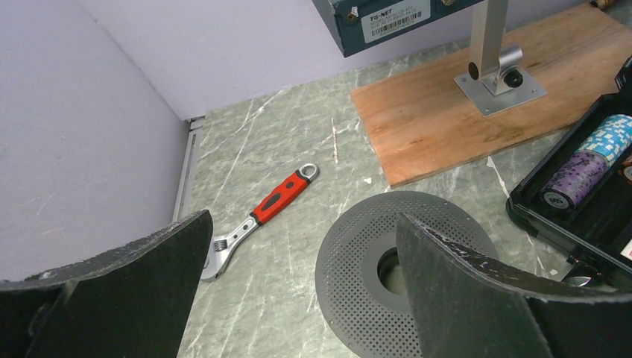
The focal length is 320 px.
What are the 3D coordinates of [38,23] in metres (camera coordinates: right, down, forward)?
(-0.383, -0.218, 0.441)

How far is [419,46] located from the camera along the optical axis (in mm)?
623

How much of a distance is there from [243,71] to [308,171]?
0.877ft

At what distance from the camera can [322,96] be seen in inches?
25.02

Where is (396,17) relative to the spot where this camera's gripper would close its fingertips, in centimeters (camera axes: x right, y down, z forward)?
(6.4, -13.3, 7.8)

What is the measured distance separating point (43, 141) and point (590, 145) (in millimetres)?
691

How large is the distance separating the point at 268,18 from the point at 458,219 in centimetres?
45.6

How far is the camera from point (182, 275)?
11.8 centimetres

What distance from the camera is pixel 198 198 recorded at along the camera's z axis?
0.59 meters

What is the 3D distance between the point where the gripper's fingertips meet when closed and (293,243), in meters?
0.34

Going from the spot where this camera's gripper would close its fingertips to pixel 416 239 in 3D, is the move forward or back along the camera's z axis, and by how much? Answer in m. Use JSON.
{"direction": "back", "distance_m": 0.031}

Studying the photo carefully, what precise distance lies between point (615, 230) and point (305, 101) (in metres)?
0.50

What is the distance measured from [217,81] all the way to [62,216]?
1.232ft

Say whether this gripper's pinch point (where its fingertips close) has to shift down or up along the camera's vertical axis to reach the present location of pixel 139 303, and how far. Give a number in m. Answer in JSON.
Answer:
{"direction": "down", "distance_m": 0.017}

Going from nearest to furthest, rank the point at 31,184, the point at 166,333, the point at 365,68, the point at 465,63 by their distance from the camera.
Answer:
the point at 166,333, the point at 31,184, the point at 465,63, the point at 365,68

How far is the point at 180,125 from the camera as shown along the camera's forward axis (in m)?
0.73

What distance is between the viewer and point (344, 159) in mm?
539

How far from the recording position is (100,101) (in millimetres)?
518

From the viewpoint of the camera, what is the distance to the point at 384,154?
50.8 cm

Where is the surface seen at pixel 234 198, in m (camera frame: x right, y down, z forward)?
(-0.141, 0.030, 0.562)

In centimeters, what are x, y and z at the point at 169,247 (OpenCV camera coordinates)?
(-4.9, 2.2, 10.8)

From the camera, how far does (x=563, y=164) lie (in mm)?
394

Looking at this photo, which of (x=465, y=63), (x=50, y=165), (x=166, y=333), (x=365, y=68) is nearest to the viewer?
(x=166, y=333)

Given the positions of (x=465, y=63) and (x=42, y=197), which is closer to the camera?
(x=42, y=197)

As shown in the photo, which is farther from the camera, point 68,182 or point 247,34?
point 247,34

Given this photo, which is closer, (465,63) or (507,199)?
(507,199)

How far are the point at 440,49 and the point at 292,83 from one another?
29.8cm
